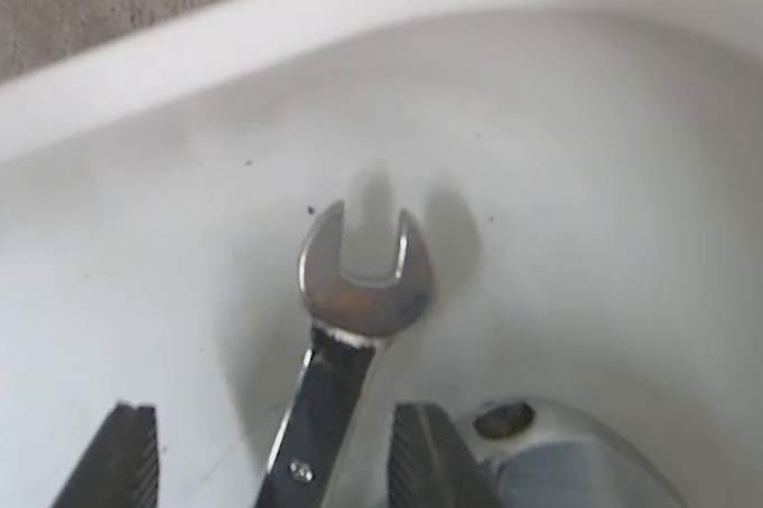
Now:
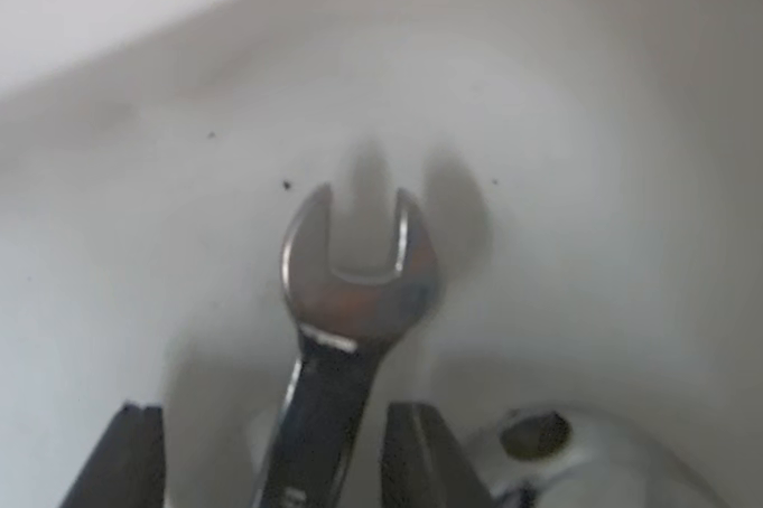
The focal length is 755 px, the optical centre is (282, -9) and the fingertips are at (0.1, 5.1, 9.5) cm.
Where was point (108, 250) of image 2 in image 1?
[152, 253]
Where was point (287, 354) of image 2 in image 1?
[300, 344]
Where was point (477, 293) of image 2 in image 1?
[467, 304]
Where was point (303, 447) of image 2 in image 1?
[310, 425]
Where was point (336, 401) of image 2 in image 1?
[340, 386]
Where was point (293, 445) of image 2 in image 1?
[301, 423]
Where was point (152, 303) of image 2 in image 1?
[187, 299]
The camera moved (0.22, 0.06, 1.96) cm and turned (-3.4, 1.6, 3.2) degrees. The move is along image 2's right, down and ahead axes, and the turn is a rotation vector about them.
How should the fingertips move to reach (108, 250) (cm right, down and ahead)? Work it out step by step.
Match in image 1: (152, 253)
Lens distortion: small
With the camera's turn undone = (152, 253) rotated by (3.4, -1.6, -3.2) degrees = (146, 212)
Shift in x = 146 - 108 = 38 px
Pixels from centre = 146 - 282 = -136 px
Depth = (focal length × move right - pixels from centre × move ahead) / shift = (755 × 0.22 - (-136) × 1.96) / 38 = (166.1 - (-266.56)) / 38 = 432.66 / 38 = 11.4 cm
Right of the camera ≈ -2.6 cm
Down from the camera ≈ 3.6 cm
From the fingertips = (right, down, depth) - fingertips = (-2.6, 3.6, 11.4) - (0.1, 5.1, 9.5) = (-2.7, -1.5, 1.9) cm
Would the fingertips close on that exact spot? no
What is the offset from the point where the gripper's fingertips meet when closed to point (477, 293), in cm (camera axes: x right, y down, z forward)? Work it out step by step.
Match in image 1: (467, 304)
Lens distortion: small, but non-square pixels can throw off triangulation
Depth ≈ 10.7 cm
Right of the camera ≈ 2.8 cm
Down from the camera ≈ 4.0 cm
From the fingertips = (right, down, depth) - fingertips = (2.8, 4.0, 10.7) - (0.1, 5.1, 9.5) = (2.7, -1.1, 1.2) cm
Would the fingertips close on that exact spot? no
